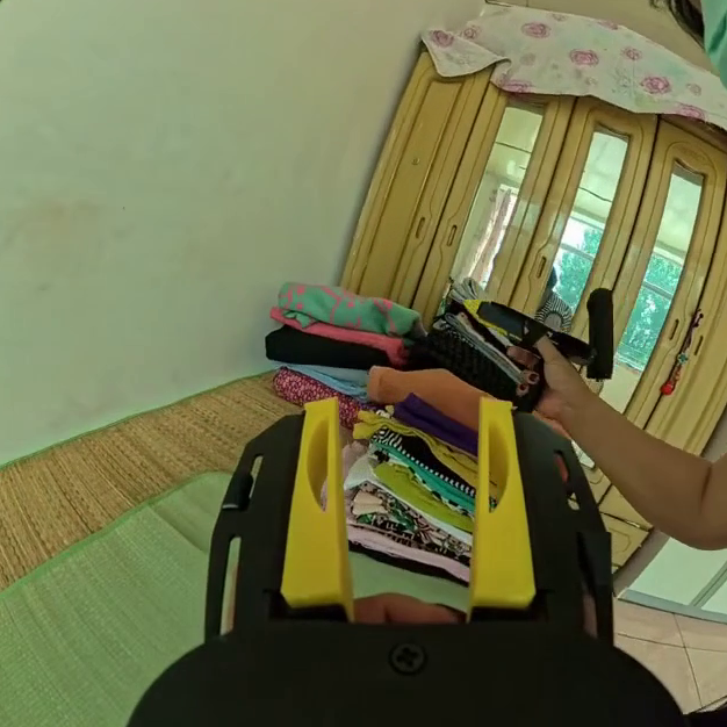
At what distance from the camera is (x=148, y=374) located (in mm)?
841

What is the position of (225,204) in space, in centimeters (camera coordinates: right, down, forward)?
(-40.8, -46.7, 87.7)

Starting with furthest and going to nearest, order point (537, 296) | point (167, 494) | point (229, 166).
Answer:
point (537, 296) → point (229, 166) → point (167, 494)

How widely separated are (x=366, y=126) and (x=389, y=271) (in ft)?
2.103

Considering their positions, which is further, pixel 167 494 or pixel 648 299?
pixel 648 299

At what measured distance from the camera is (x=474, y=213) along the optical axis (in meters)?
1.206

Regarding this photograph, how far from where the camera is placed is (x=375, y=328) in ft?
3.483

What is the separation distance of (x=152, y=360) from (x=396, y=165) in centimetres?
118.1

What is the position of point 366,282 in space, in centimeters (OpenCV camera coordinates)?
(0.7, -35.3, 142.3)

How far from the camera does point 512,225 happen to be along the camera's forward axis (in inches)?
44.26

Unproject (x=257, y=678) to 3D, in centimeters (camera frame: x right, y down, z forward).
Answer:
(-2.1, 5.2, 3.8)

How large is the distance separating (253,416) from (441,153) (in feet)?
4.030

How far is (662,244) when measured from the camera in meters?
0.855

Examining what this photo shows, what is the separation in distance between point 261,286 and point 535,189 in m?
1.065

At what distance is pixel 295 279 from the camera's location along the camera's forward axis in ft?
4.125

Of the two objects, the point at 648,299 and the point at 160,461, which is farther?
the point at 648,299

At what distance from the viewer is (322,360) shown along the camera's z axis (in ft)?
3.466

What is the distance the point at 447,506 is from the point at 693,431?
1245 mm

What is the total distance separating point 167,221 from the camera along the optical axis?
74.5 centimetres

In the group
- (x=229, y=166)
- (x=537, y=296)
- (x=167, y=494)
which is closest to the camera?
(x=167, y=494)

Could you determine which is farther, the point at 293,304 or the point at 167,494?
the point at 293,304

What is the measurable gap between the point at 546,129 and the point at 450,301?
2.747 feet

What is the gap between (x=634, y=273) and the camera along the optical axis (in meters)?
0.925
